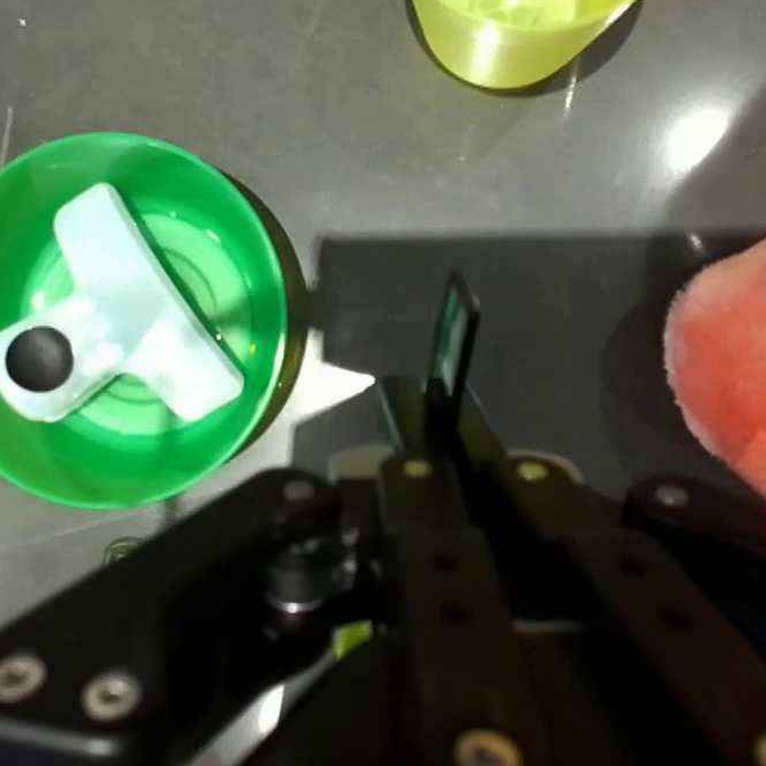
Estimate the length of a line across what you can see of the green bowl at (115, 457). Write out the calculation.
True size ≈ 12.0 cm
Edges: (107, 133), (107, 507)
Apparent size = 507 - 133 = 374 px
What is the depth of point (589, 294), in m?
0.292
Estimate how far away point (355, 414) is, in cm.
30.6
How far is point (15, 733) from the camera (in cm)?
7.8
